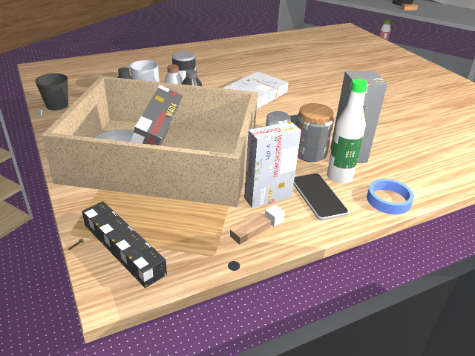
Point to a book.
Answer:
(261, 85)

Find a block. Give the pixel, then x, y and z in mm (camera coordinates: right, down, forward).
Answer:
(250, 228), at (25, 96, 852)

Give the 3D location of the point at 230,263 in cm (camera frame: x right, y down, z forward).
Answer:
(-1.3, 15.2, 79.9)

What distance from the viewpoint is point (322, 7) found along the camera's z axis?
16.548ft

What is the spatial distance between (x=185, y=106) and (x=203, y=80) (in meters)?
0.322

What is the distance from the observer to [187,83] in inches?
47.35

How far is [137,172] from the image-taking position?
916mm

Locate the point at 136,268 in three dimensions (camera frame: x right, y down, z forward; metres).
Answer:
(-0.165, 0.148, 0.739)

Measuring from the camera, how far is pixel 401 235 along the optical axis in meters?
2.051

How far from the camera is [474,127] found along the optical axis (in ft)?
4.097

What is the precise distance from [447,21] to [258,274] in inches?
59.11

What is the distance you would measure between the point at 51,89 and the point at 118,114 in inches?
7.44

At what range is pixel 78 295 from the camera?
0.732 meters

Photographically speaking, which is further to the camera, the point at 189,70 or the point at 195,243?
the point at 189,70

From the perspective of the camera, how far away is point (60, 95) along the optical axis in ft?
3.966

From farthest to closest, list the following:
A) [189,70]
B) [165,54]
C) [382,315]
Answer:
[165,54]
[189,70]
[382,315]

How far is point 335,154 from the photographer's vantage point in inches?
38.71

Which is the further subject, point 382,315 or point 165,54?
point 165,54

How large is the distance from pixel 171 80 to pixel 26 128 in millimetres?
1813
